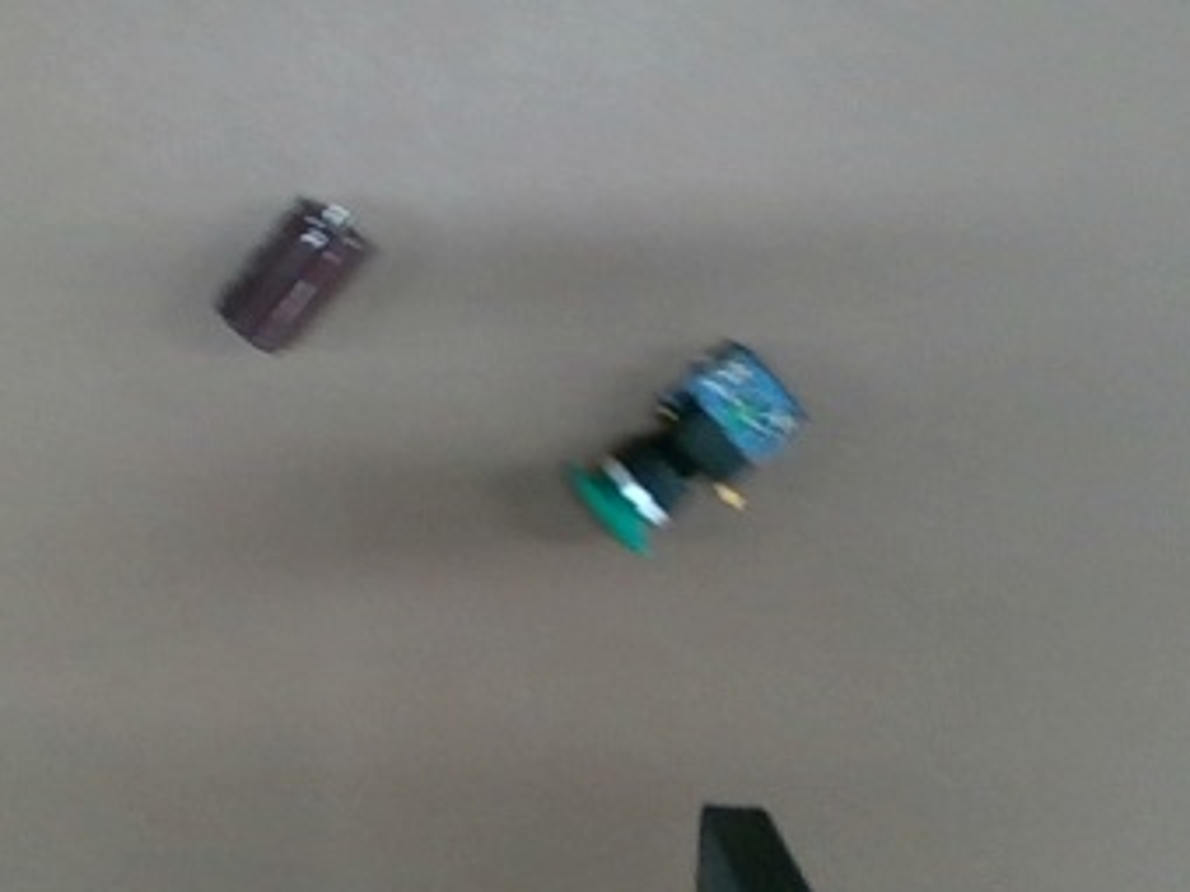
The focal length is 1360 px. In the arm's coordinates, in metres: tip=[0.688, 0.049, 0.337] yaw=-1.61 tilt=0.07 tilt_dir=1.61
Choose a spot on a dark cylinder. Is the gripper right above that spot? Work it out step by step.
Dark cylinder: at (295, 271)
Spot straight below the gripper: (430, 392)
Error right in the picture ≈ -0.045 m
Error up in the picture ≈ 0.046 m
Picture right, in the arm's axes = (cos(yaw), sin(yaw)) = (cos(-1.61), sin(-1.61)) = (-0.039, -0.999)
Picture up, in the arm's axes = (-sin(yaw), cos(yaw)) = (0.999, -0.039)
Move = error right × picture right + error up × picture up = -0.045 × (-0.039, -0.999) + 0.046 × (0.999, -0.039) = (0.048, 0.043) m
Target = tip + move = (0.688, 0.049) + (0.048, 0.043) = (0.736, 0.092) m
Length of the move = √(0.048² + 0.043²) = 0.064 m
Lined up (within 0.02 m)? 0.064 ≥ 0.02, so no
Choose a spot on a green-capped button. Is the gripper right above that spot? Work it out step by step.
Green-capped button: at (673, 459)
Spot straight below the gripper: (430, 392)
Error right in the picture ≈ 0.086 m
Error up in the picture ≈ -0.022 m
Picture right, in the arm's axes = (cos(yaw), sin(yaw)) = (cos(-1.61), sin(-1.61)) = (-0.039, -0.999)
Picture up, in the arm's axes = (-sin(yaw), cos(yaw)) = (0.999, -0.039)
Move = error right × picture right + error up × picture up = 0.086 × (-0.039, -0.999) + (-0.022) × (0.999, -0.039) = (-0.025, -0.085) m
Target = tip + move = (0.688, 0.049) + (-0.025, -0.085) = (0.663, -0.036) m
Length of the move = √((-0.025)² + (-0.085)²) = 0.089 m
Lined up (within 0.02 m)? 0.089 ≥ 0.02, so no
